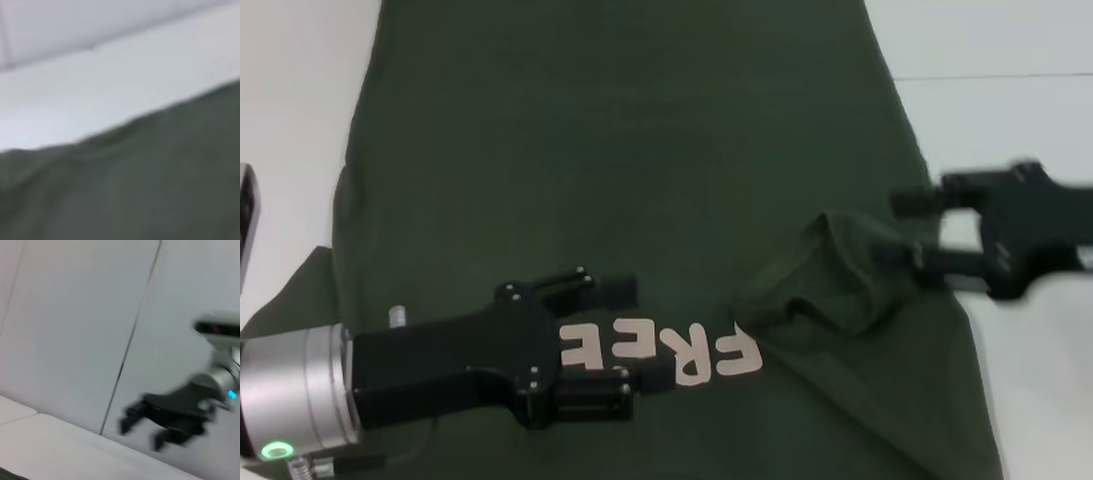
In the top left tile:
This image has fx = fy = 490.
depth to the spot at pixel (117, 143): 25.0 in
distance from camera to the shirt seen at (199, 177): 22.0 in
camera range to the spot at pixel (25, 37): 35.1 in
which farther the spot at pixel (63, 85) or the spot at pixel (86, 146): the spot at pixel (63, 85)
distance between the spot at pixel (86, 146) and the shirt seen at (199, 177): 6.1 in
